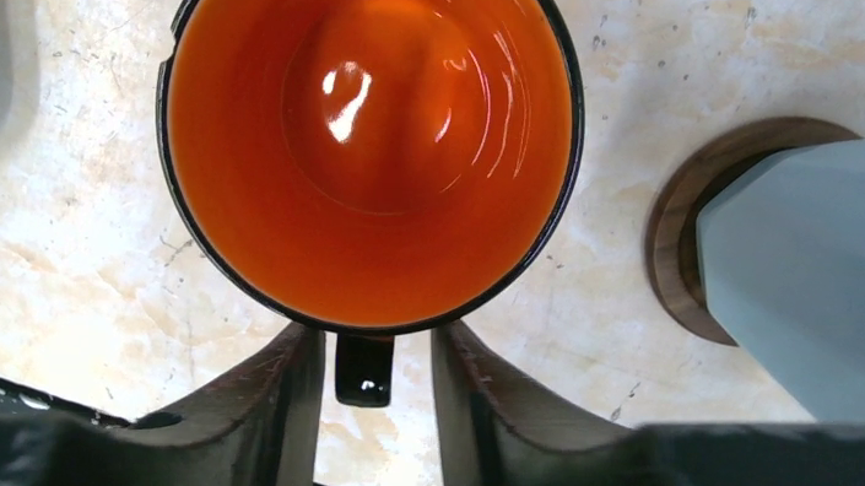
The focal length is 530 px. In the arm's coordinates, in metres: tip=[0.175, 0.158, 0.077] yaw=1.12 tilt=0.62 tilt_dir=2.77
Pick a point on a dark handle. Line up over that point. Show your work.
Dark handle: pixel (361, 352)
Spot straight below the gripper: (391, 250)
Gap right in the picture ≈ -0.004 m
Gap up in the picture ≈ -0.008 m
Picture right, in the arm's axes = (cos(yaw), sin(yaw)) = (cos(1.12), sin(1.12)) = (0.436, 0.900)
Picture up, in the arm's axes = (-sin(yaw), cos(yaw)) = (-0.900, 0.436)
Move = gap right × picture right + gap up × picture up = -0.004 × (0.436, 0.900) + (-0.008) × (-0.900, 0.436) = (0.005, -0.007) m
Goal = tip + move = (0.175, 0.158) + (0.005, -0.007) = (0.180, 0.151) m
Length of the move = √(0.005² + (-0.007)²) = 0.009 m
Lined up before the move (within 0.02 m)? 0.009 < 0.02, so yes
